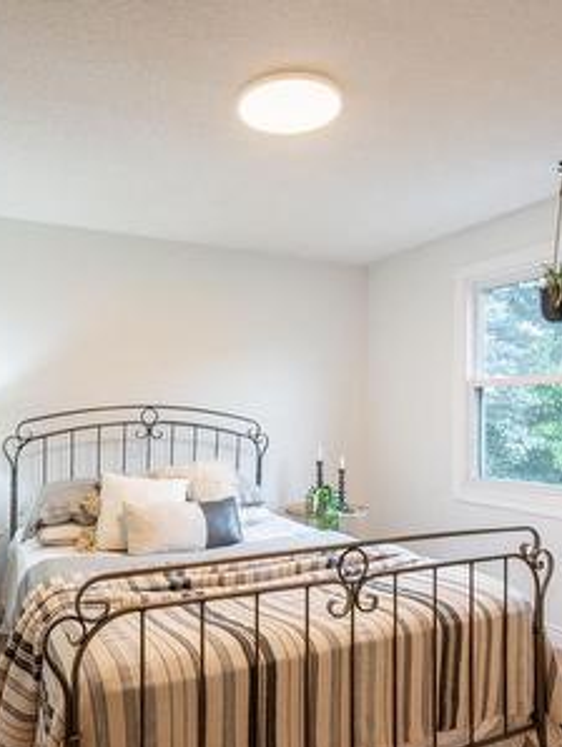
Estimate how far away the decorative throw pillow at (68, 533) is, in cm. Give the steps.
Opposite edges: (36, 535), (92, 533)
True size ≈ 27.6 cm
Size in pixels = √((92 - 36)² + (535 - 533)²) = 56 px
Focal length ≈ 580 px
Depth = focal length · true size / size in pixels = 580 · 27.6 / 56 = 285.9 cm
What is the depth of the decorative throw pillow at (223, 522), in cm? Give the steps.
Opposite edges: (218, 499), (225, 546)
True size ≈ 23.1 cm
Size in pixels = √((225 - 218)² + (546 - 499)²) = 48 px
Depth = focal length · true size / size in pixels = 580 · 23.1 / 48 = 279.1 cm
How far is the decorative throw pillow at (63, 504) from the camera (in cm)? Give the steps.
Opposite edges: (33, 507), (98, 498)
True size ≈ 34.4 cm
Size in pixels = √((98 - 33)² + (507 - 498)²) = 66 px
Depth = focal length · true size / size in pixels = 580 · 34.4 / 66 = 302.3 cm
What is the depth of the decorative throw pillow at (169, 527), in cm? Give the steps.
Opposite edges: (123, 530), (206, 525)
True size ≈ 37.9 cm
Size in pixels = √((206 - 123)² + (530 - 525)²) = 83 px
Depth = focal length · true size / size in pixels = 580 · 37.9 / 83 = 264.8 cm
